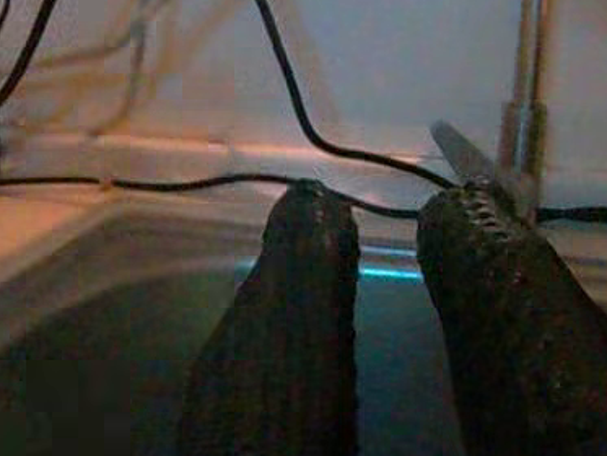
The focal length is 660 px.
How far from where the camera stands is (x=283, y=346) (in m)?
0.07

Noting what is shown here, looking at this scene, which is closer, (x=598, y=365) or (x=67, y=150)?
(x=598, y=365)

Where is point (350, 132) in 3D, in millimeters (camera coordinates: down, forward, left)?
(-65, 440, -32)

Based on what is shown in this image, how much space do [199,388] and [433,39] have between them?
1.212ft

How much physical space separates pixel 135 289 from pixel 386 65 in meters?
0.20

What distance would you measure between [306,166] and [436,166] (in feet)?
0.30

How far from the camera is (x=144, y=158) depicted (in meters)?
0.49

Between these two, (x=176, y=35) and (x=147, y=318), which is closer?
(x=147, y=318)

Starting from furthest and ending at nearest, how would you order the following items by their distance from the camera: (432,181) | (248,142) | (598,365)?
1. (248,142)
2. (432,181)
3. (598,365)

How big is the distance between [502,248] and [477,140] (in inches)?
13.93

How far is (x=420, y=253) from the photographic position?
10.3 centimetres

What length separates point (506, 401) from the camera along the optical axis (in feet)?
0.21

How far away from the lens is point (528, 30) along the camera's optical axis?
1.142 feet

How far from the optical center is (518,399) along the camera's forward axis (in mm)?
63

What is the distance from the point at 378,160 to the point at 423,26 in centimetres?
8.9

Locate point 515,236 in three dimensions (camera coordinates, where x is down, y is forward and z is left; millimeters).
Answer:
(1, 80, -26)

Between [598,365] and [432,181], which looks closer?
[598,365]

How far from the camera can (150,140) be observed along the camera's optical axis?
494 millimetres

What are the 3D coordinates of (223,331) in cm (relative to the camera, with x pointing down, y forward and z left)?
(1.1, 7.3, 0.9)

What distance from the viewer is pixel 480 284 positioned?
0.249ft

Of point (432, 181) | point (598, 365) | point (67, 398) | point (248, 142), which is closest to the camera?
point (598, 365)

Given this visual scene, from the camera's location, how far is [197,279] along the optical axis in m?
0.39

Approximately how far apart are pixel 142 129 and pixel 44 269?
0.512 feet
